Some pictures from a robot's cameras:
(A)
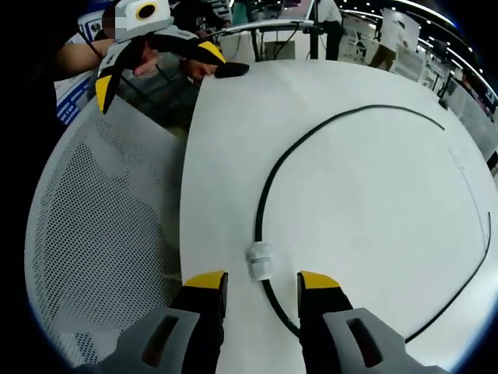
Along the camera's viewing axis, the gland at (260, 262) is 129 millimeters out.
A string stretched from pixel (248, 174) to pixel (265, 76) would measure 302 millimeters.
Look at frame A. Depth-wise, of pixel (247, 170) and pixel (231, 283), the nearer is pixel (231, 283).
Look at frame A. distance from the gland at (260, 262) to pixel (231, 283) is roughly 35 millimeters
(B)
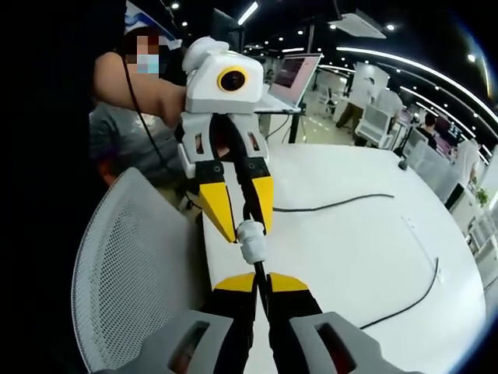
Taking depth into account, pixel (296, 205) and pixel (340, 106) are 4157 millimeters apart.
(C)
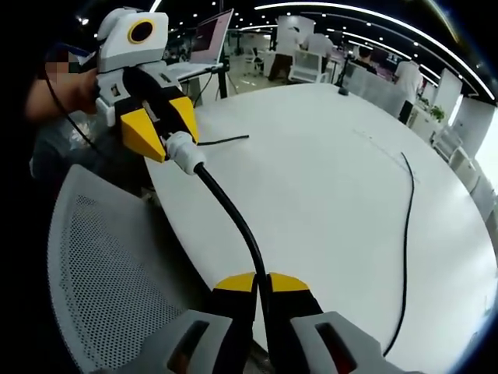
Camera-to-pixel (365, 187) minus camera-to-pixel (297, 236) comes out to 68 millimeters.
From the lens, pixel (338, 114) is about 535 millimeters away.
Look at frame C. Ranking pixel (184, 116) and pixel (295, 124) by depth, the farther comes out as pixel (295, 124).
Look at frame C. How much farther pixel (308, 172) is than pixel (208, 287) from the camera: 136 millimeters.
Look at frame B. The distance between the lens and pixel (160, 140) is 544 millimeters.
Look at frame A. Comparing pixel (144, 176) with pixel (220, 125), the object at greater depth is pixel (220, 125).
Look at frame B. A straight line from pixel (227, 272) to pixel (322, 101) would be 4823 millimeters long.
